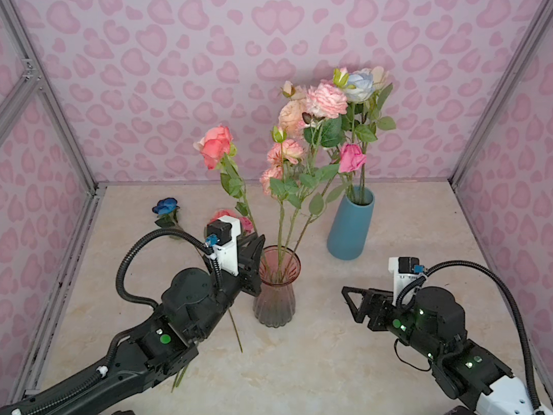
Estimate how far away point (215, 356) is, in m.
0.882
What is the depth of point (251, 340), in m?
0.907
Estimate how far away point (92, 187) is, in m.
1.250
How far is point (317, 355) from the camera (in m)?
0.883
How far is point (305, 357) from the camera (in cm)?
87.8
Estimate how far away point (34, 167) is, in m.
0.987
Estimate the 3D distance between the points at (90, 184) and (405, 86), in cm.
99.3
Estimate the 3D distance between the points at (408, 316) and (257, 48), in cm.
70.2
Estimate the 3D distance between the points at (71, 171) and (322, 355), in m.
0.903
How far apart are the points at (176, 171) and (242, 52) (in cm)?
45.5
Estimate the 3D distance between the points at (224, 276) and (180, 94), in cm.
61.6
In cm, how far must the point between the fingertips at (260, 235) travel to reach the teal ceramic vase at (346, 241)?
42.1
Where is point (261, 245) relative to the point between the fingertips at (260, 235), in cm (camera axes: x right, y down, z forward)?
0.3, 1.7, -1.2
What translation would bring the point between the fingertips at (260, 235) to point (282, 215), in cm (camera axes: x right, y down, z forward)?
4.5, -3.6, 7.5
